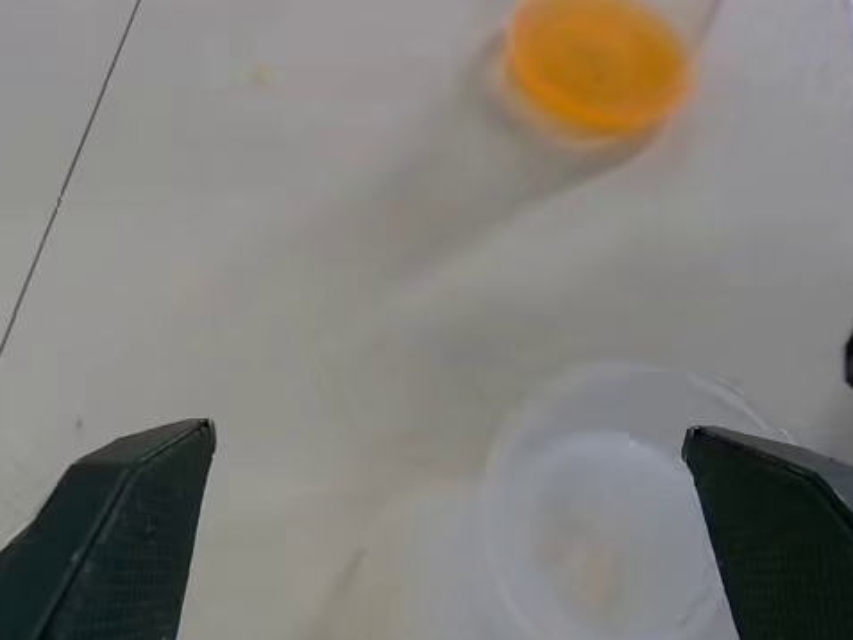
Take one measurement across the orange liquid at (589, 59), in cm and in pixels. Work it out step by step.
True size ≈ 9.6 cm
Endpoints: (506, 53), (688, 68)
Apparent size = √((688 − 506)² + (68 − 53)²) = 183 px
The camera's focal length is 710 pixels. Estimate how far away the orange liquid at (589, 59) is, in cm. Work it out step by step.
Depth = focal length × true size ÷ apparent size = 710 × 9.6 ÷ 183 = 37.2 cm
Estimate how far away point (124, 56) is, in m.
0.34
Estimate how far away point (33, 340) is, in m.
0.28
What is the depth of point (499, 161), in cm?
33.1
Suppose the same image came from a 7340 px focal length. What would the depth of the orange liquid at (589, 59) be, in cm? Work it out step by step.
Depth = focal length × true size ÷ apparent size = 7340 × 9.6 ÷ 183 = 385.0 cm
